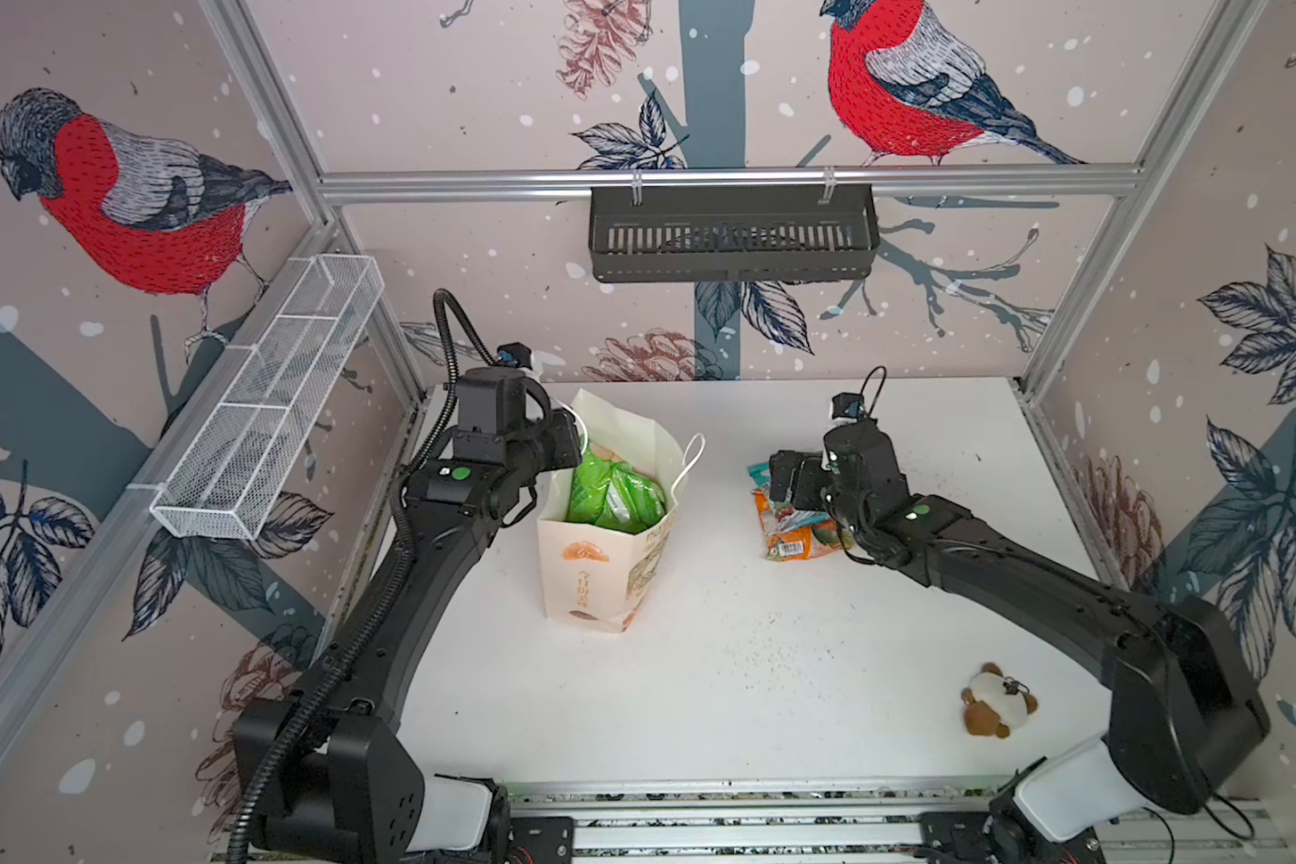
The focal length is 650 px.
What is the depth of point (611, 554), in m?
0.757
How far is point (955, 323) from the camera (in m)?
1.170
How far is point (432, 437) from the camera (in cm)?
60.3
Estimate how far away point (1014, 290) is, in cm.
110.9
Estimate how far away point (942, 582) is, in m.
0.599
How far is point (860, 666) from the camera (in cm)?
88.7
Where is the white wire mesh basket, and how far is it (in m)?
(335, 295), 0.933 m
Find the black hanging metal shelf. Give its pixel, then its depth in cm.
(699, 238), 106.7 cm
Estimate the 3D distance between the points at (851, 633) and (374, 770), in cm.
68.0
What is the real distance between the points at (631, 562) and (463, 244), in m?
0.613
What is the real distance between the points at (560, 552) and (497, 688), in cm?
25.3
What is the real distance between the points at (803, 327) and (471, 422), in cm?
73.8
